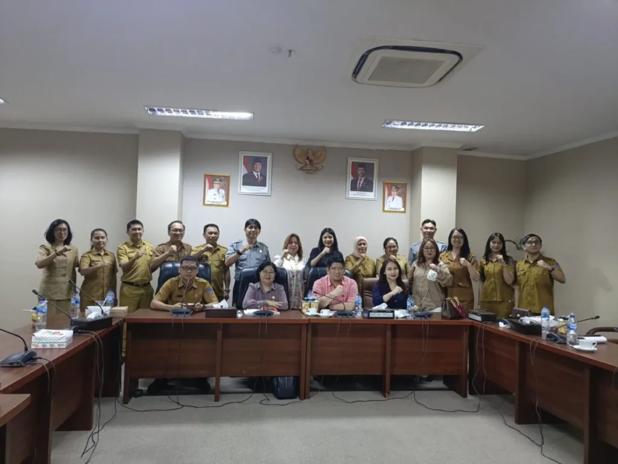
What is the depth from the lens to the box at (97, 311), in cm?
401.2
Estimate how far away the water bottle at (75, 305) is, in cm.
388.4
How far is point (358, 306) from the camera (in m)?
4.358
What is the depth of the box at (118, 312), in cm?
411.2
